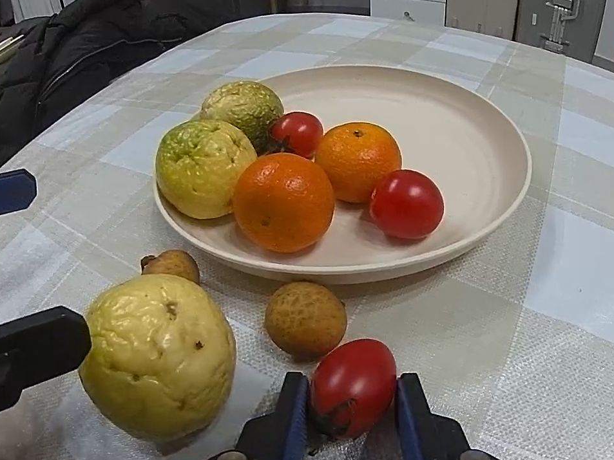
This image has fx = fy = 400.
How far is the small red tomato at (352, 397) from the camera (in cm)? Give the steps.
True span ~ 3.0 cm
Edge pixels: (350, 438), (356, 340)
Span in the image = sqrt((356 - 350)**2 + (438 - 340)**2) = 98 px
Distance = focal length * true span / span in the image = 400 * 3.0 / 98 = 12.2 cm
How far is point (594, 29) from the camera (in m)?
1.678
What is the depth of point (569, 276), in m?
0.167
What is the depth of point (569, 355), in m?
0.142
